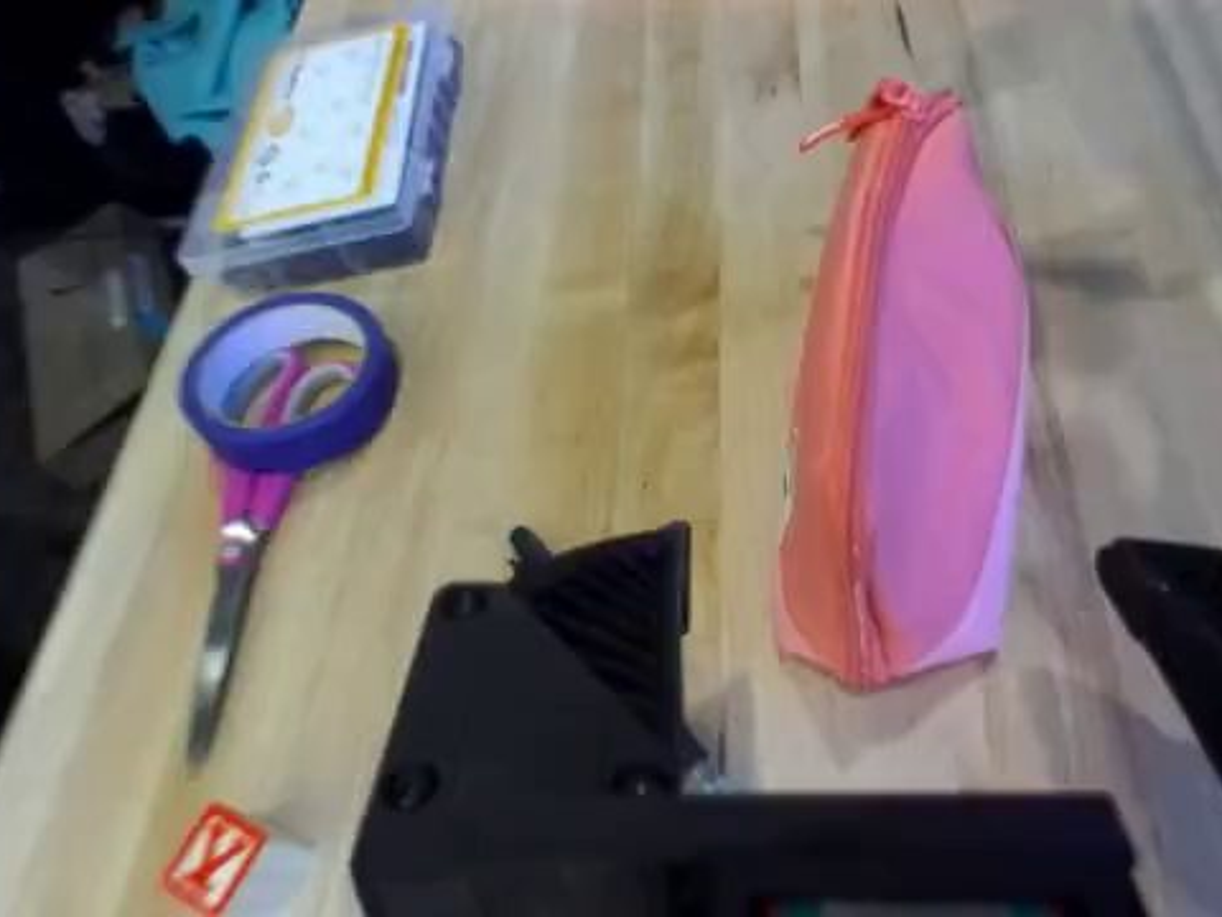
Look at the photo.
(1) What's your best estimate of how long the bag is?
Solution: My estimate is 0.213 m.
(2) I'd like to know the distance between the bag at column 910, row 390 and the pink-handled scissors at column 271, row 398.
Solution: My estimate is 0.323 m.
(3) Who's closer to the camera, the bag or the pink-handled scissors?
Solution: The bag is closer.
